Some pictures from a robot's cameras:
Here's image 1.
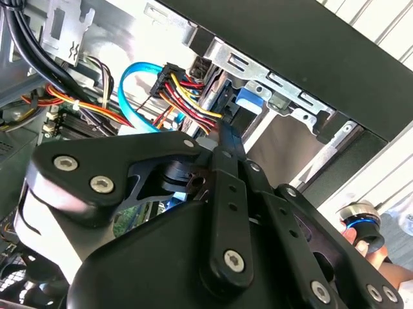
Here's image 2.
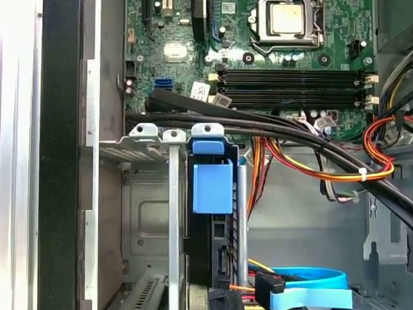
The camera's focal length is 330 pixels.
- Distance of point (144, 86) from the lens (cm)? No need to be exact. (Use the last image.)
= 32
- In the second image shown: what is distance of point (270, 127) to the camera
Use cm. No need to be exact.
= 25
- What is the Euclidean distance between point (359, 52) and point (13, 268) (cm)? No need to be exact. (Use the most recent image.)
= 41
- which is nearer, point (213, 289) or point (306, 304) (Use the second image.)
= point (306, 304)
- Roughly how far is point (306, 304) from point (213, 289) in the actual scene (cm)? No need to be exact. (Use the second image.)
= 5
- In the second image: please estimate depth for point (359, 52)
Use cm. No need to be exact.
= 33
